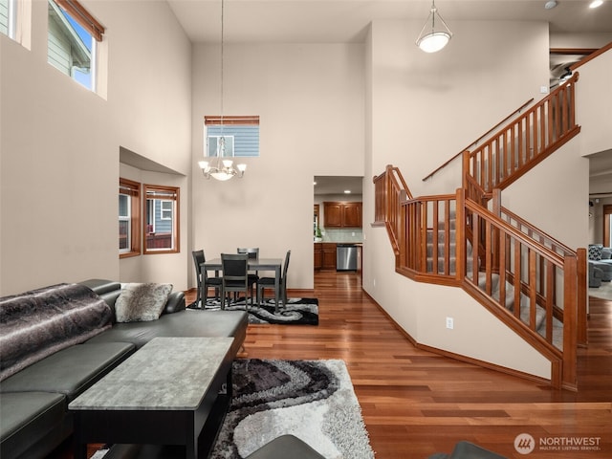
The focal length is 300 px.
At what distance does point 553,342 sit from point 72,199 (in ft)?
15.5

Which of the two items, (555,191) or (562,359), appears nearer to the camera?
(562,359)

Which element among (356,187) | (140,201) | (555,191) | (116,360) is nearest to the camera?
(116,360)

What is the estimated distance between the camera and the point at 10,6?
93.3 inches

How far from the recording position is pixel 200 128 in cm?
626

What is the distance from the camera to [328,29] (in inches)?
225

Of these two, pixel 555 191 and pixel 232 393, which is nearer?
pixel 232 393

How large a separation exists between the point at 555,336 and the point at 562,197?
7.33ft

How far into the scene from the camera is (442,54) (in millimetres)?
5500

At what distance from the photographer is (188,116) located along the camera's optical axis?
6102 mm

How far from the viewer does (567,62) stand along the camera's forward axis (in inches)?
247

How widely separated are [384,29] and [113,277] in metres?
5.91

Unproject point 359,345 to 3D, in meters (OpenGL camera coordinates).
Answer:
(0.59, -1.29, -3.36)

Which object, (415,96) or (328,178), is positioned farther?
(328,178)

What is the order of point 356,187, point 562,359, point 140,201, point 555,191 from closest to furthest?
point 562,359 → point 555,191 → point 140,201 → point 356,187

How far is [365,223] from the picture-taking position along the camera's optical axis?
20.0ft

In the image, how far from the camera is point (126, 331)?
100 inches

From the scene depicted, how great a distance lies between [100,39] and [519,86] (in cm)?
655

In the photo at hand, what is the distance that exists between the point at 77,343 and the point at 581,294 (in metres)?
4.81

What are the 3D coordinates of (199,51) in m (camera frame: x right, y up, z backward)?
(-2.20, 3.67, -6.22)

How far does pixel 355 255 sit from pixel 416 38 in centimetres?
564

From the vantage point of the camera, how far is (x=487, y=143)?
14.3 ft

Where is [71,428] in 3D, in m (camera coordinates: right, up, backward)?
(-1.25, -1.06, -1.61)
